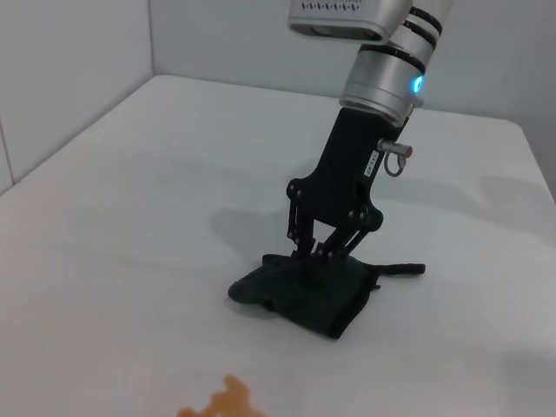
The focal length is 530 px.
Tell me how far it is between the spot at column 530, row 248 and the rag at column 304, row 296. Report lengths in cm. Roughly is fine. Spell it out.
twenty-eight centimetres
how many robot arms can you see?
one
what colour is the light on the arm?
blue
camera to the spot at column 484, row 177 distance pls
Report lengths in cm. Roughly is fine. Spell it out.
sixty-nine centimetres
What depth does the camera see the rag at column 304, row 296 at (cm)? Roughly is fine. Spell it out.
forty-four centimetres
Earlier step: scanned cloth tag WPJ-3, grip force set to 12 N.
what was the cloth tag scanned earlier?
WPJ-3
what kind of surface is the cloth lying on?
a plain white tabletop
